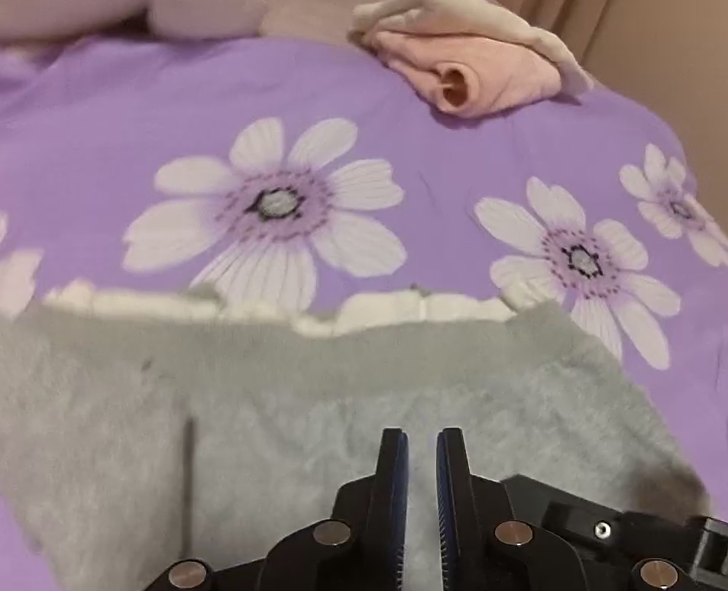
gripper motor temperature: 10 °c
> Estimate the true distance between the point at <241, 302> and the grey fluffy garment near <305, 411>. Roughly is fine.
91 millimetres
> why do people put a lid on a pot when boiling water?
it traps the heat so the water boils faster.
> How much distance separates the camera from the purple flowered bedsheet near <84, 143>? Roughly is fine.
378 millimetres
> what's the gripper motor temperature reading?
10 °c
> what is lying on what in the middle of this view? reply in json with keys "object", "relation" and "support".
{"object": "grey garment", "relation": "on", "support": "purple flowered sheet"}
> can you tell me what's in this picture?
a black robot gripper is held over a grey piece of clothing laid on a purple sheet with big white flowers, with a rolled pink cloth further back.
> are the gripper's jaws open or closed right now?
they're open a bit, with a gap between the two jaws.
